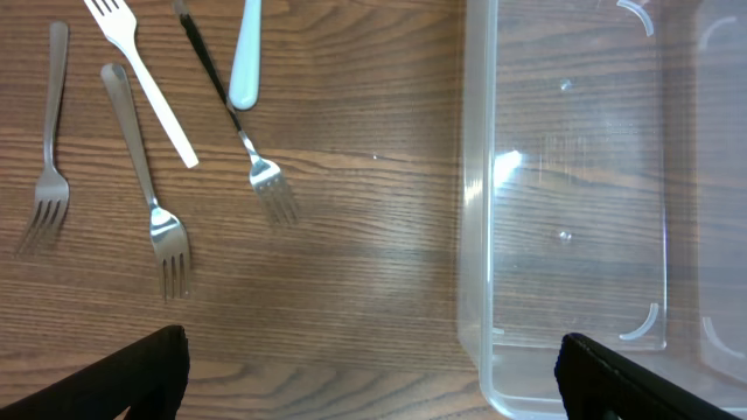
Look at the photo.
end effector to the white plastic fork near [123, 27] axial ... 256 mm
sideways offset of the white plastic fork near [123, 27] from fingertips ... left by 197 mm
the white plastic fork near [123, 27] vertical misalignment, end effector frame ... up by 72 mm
